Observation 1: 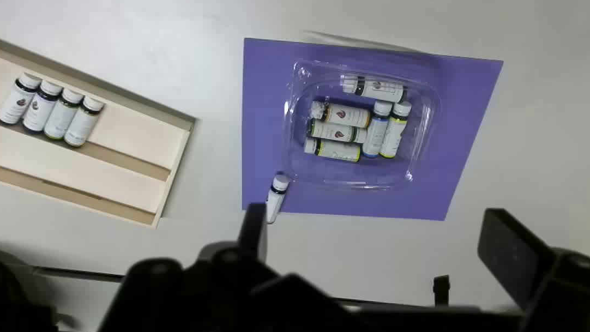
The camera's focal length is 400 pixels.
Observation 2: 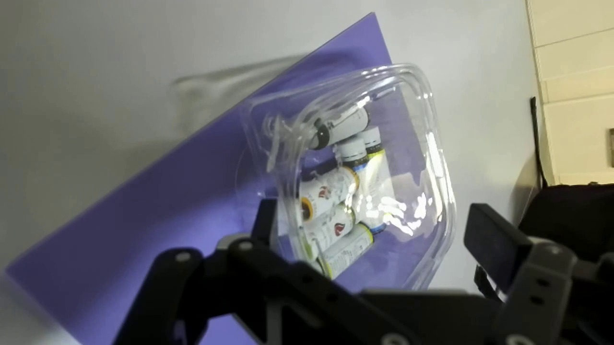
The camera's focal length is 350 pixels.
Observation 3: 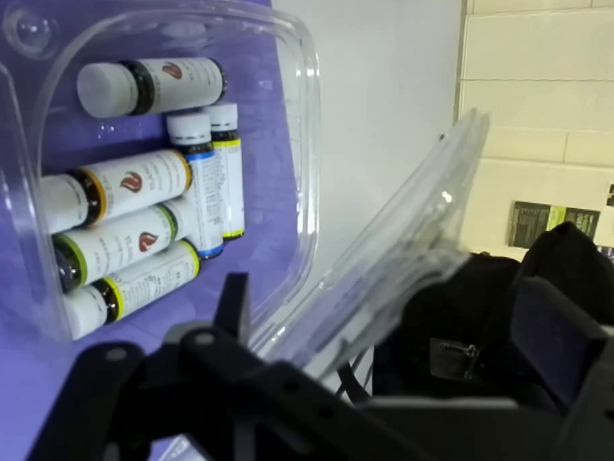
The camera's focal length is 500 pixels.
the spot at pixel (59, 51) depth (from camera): 20 cm.
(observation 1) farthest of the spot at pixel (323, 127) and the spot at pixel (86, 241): The spot at pixel (86, 241).
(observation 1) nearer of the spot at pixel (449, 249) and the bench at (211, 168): The bench at (211, 168).
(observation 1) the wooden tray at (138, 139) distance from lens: 55 cm.
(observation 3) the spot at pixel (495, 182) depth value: 443 cm.
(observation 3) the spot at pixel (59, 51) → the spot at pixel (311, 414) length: 19 cm.
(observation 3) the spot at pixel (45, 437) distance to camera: 8 cm.
